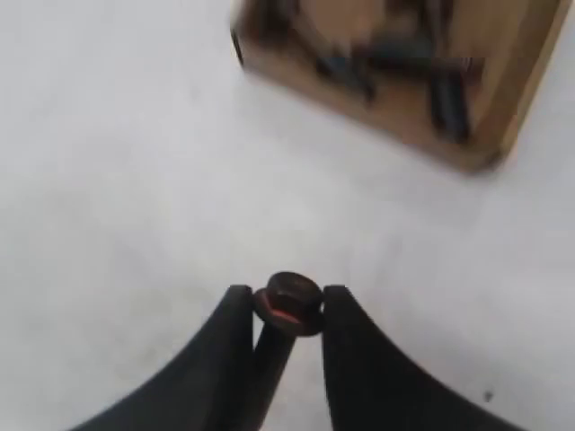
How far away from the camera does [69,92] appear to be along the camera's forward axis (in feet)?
0.852

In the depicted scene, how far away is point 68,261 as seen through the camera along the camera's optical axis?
0.816 ft

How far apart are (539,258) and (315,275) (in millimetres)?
124

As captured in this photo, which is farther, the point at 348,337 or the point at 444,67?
the point at 444,67

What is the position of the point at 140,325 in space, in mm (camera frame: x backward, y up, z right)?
(-244, -71, -81)

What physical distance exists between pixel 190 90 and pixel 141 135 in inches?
1.51

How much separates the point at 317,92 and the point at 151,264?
134 millimetres

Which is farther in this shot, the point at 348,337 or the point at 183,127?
the point at 183,127

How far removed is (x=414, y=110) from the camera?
25.3 cm

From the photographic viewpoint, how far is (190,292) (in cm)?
24.6

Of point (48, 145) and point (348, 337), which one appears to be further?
point (48, 145)

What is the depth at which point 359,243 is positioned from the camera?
24.8 centimetres

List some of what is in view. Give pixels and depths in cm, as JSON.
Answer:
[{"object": "bolt", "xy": [287, 304], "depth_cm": 11.4}]

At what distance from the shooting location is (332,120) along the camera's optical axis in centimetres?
25.6

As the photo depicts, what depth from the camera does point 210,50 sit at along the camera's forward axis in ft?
0.855

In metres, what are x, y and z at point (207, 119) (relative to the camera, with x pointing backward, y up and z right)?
(-0.257, 0.044, -0.047)

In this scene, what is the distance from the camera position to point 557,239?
24.7 cm

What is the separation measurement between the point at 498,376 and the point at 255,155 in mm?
178
